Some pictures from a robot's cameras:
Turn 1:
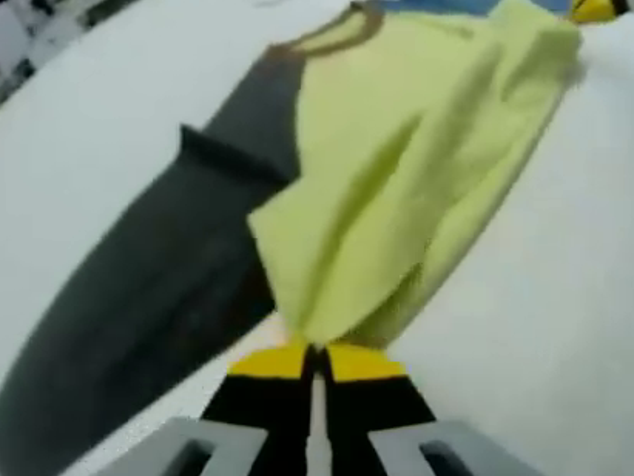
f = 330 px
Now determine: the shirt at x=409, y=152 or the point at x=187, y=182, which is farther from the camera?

The point at x=187, y=182.

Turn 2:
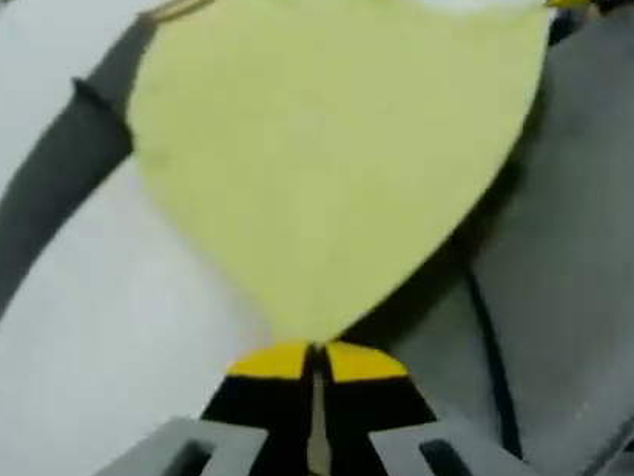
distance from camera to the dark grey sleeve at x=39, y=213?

0.222 m.

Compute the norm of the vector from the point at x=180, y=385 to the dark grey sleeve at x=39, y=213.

0.205 m.

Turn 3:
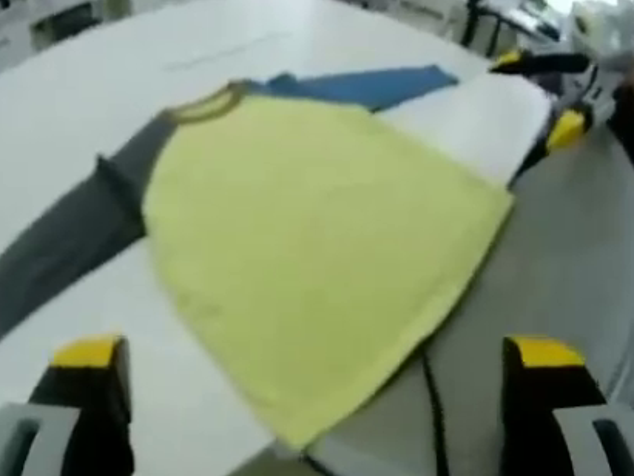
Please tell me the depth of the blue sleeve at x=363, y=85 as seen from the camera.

0.517 m.

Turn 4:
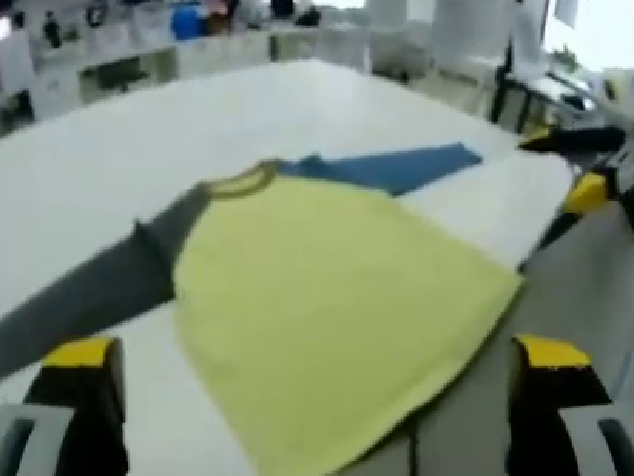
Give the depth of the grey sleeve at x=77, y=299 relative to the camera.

0.315 m.

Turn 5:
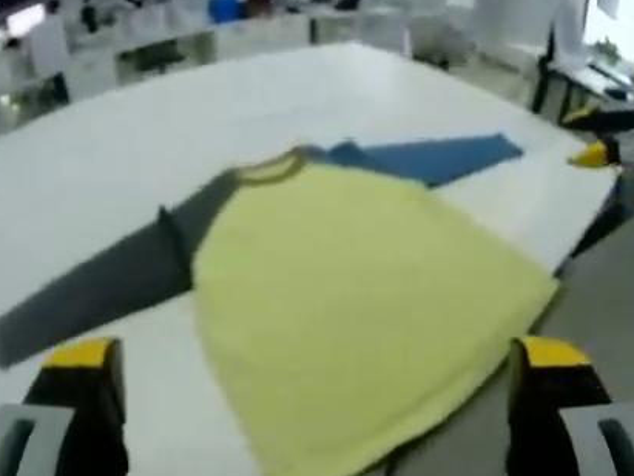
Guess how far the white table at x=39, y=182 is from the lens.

0.491 m.

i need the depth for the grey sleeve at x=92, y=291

0.324 m.

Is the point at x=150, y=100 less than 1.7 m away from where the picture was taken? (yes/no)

Yes.

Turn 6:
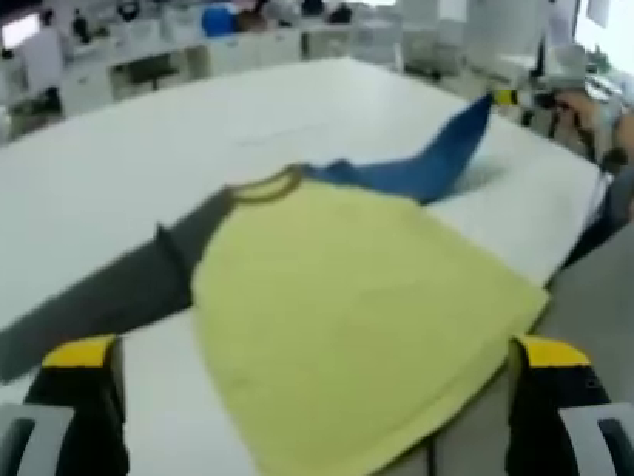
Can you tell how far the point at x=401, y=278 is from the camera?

0.379 m.

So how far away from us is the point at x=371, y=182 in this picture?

0.534 m.

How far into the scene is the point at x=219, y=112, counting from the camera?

0.790 m.

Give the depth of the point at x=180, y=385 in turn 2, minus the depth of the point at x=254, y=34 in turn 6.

-1.959 m.

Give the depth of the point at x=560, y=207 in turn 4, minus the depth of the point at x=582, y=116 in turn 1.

0.333 m.

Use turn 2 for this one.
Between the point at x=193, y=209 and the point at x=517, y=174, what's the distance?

0.261 m.

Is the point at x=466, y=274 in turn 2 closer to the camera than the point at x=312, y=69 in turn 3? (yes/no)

Yes.

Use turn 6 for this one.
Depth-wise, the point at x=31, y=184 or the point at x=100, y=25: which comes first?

The point at x=31, y=184.

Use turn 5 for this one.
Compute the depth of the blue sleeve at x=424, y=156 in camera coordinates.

0.536 m.

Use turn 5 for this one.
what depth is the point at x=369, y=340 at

0.296 m.

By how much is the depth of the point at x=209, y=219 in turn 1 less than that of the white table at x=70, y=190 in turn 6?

0.323 m.

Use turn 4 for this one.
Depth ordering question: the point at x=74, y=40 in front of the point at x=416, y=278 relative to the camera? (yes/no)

No.

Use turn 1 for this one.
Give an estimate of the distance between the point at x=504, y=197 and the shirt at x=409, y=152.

0.062 m.

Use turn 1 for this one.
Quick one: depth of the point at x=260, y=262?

0.168 m.

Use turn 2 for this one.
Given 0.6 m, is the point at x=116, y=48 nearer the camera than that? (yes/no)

Yes.

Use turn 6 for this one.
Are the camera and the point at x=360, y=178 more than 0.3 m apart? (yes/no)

Yes.

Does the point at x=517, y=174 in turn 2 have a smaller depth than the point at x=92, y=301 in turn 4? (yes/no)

Yes.

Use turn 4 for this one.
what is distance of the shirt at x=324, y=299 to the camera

0.353 m.

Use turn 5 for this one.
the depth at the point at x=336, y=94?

0.754 m.

